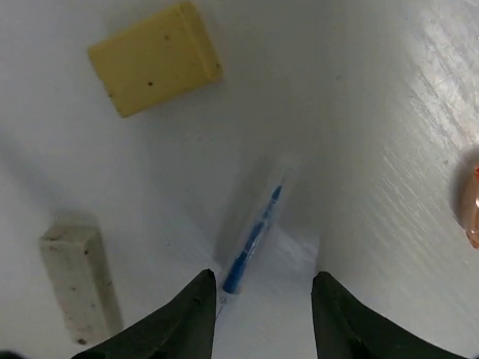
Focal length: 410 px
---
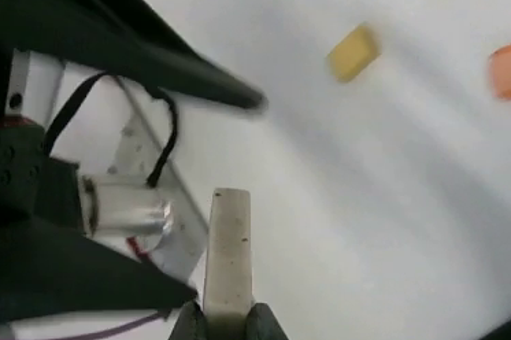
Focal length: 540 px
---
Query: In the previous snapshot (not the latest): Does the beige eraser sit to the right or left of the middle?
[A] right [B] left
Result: B
